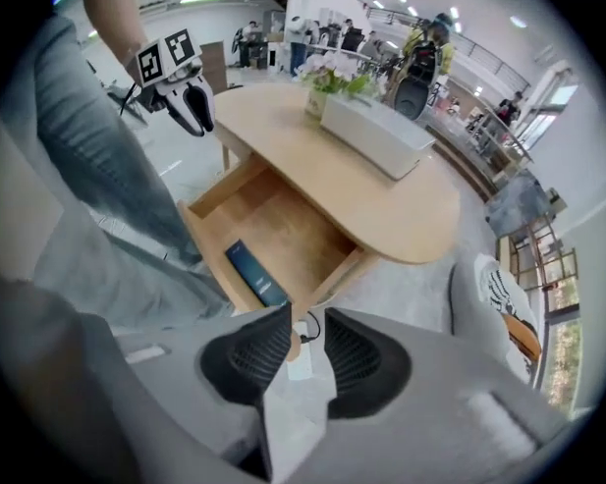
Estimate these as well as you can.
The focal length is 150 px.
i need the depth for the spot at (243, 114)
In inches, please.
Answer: 13.5
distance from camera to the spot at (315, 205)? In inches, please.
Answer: 9.5
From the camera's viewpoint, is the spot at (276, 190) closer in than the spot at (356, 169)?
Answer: no
